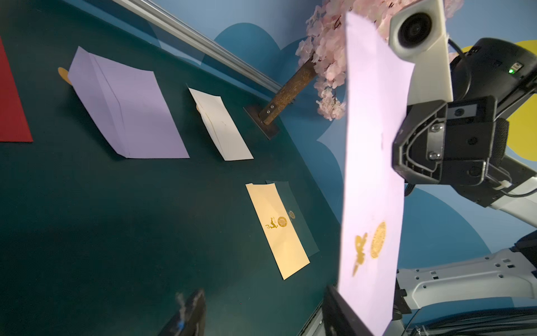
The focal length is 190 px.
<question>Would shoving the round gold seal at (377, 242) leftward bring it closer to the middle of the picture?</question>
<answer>yes</answer>
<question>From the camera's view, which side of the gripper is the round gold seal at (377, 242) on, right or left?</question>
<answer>right</answer>
